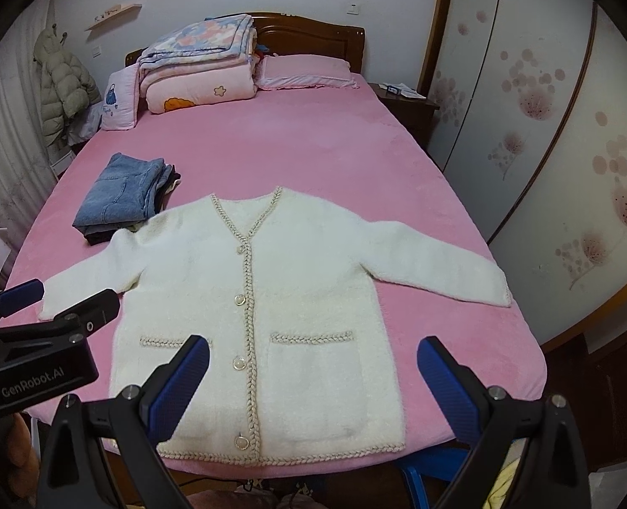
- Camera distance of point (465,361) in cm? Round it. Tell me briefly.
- Point (465,361) sits about 42 cm away.
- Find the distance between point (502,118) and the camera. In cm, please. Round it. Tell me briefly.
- Approximately 102 cm.
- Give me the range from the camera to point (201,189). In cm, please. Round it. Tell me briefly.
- Roughly 70 cm from the viewpoint.
